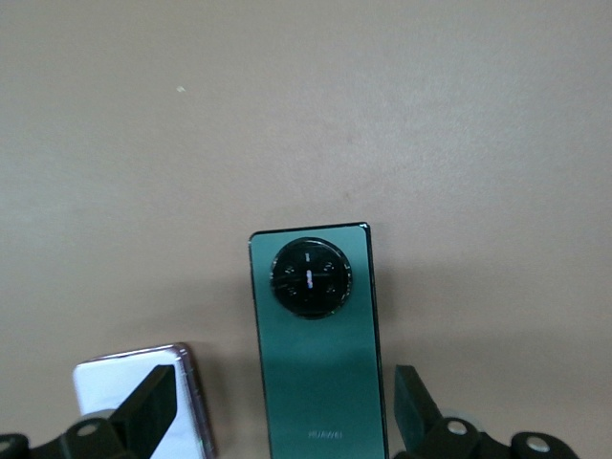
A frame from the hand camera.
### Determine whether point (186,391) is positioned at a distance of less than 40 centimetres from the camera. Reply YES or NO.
YES

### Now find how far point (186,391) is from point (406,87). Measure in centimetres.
21.9

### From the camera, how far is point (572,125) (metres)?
0.200

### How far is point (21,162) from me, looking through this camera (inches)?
9.5

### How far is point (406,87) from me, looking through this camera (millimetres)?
210

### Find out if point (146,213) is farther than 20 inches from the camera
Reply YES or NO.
NO

